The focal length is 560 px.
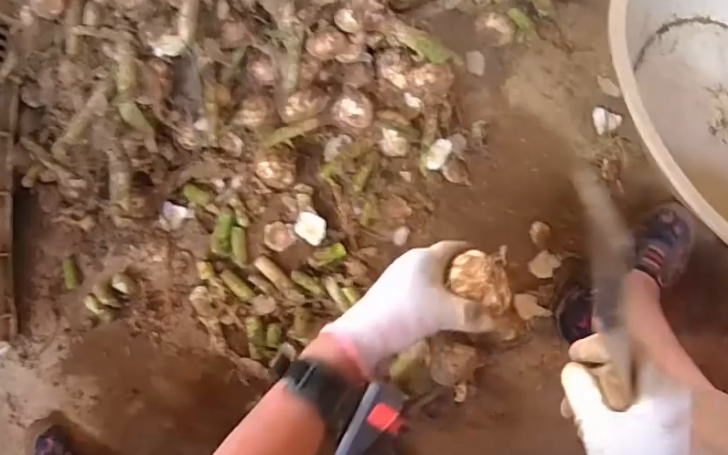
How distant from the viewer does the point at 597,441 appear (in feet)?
0.929

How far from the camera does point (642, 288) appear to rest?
0.567 metres

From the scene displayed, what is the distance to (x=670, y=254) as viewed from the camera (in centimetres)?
64.0

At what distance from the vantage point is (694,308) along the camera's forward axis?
63.9 cm

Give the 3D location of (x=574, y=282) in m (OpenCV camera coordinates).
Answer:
(0.261, 0.062, 0.659)

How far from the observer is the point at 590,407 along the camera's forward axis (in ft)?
0.960

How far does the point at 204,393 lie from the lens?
0.674 m

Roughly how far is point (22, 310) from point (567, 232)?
0.777 meters

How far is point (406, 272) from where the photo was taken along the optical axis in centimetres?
43.8

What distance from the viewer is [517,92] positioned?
0.729m

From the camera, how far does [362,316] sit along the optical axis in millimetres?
421

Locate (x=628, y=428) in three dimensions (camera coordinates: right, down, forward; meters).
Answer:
(0.148, 0.109, 0.274)

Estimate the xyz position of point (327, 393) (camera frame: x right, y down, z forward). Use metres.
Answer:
(-0.028, 0.122, 0.400)
